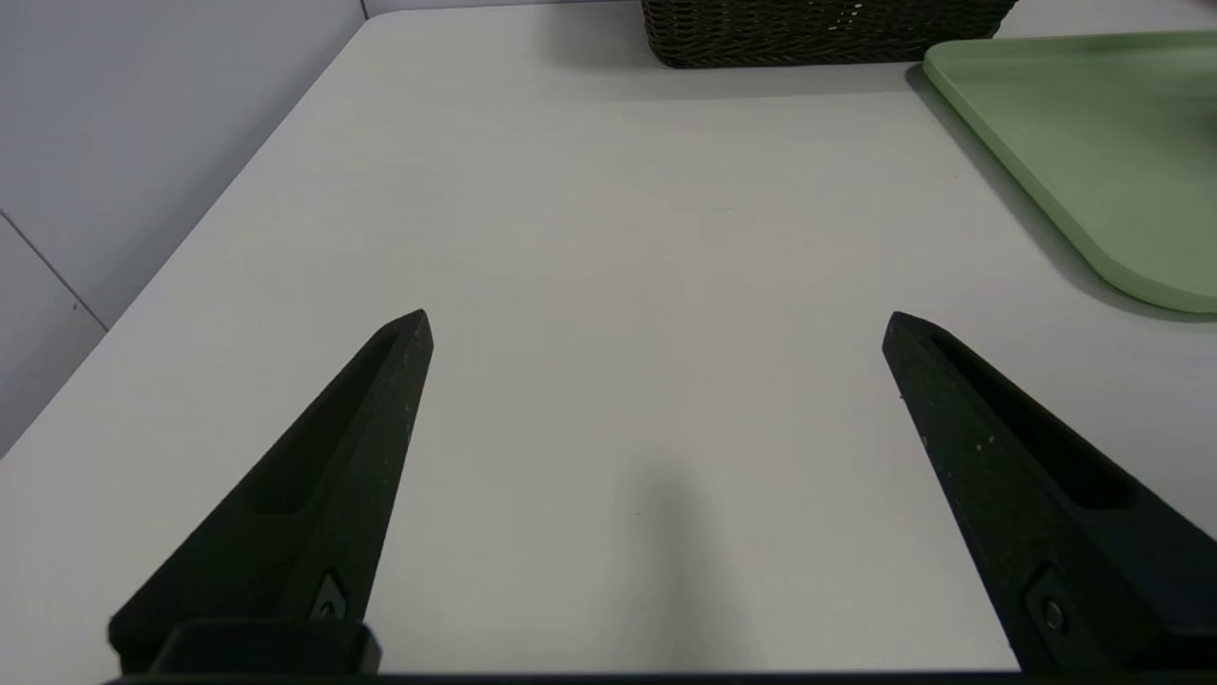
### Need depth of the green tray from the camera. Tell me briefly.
Measured from the camera, the green tray is 33.9cm away.

